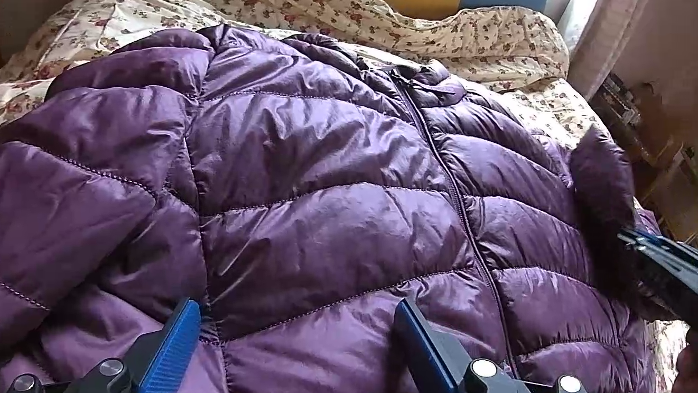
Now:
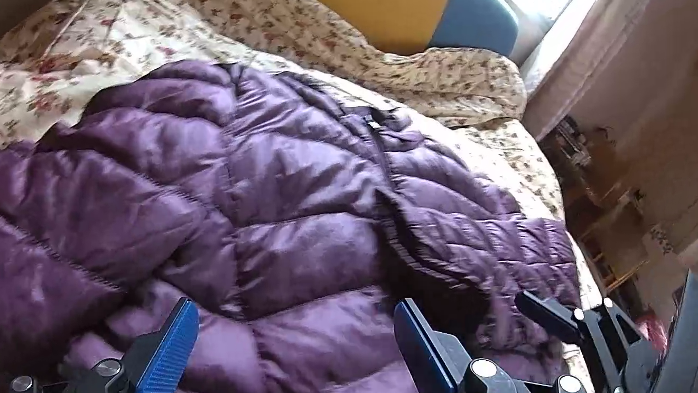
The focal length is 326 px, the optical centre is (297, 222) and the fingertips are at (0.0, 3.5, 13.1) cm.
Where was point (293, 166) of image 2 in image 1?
[288, 129]
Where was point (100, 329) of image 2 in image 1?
[31, 350]
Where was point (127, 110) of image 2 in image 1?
[73, 90]
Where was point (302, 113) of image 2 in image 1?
[304, 67]
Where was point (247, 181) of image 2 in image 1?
[216, 153]
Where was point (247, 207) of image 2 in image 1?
[217, 187]
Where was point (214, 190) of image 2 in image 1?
[169, 169]
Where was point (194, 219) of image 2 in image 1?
[135, 209]
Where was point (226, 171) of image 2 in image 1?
[186, 144]
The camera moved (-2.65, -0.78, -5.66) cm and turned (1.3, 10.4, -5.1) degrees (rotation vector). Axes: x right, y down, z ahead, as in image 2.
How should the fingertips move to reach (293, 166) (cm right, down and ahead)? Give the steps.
Same point in image 1: (288, 129)
Lens distortion: small
Corrected for the turn = (288, 129) rotated by (-1.3, -10.4, 5.1) degrees = (236, 132)
Parallax in x = 236 - 293 = -57 px
Pixels from centre = 236 - 297 = -61 px
Depth = (focal length * move right - pixels from centre * move ahead) / parallax = (326 * (-2.65) - (-61) * (-5.66)) / (-57) = (-863.9 - 345.26) / (-57) = -1209.16 / (-57) = 21.2 cm
Right of the camera = (x - centre x) * depth / focal length = (293 - 297) * 21.2 / 326 = -0.3 cm
Down from the camera = (y - centre y) * depth / focal length = (166 - 222) * 21.2 / 326 = -3.6 cm
Offset = (right, down, depth) - fingertips = (-0.3, -3.6, 21.2) - (0.0, 3.5, 13.1) = (-0.3, -7.1, 8.1) cm
Between the fingers? no
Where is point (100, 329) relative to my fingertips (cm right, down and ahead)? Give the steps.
Same point in image 1: (31, 350)
Lens distortion: too large to triangulate
Depth ≈ 11.5 cm
Right of the camera ≈ -8.4 cm
Down from the camera ≈ 4.6 cm
Offset = (right, down, depth) - fingertips = (-8.4, 4.6, 11.5) - (0.0, 3.5, 13.1) = (-8.4, 1.1, -1.6) cm
Between the fingers? no
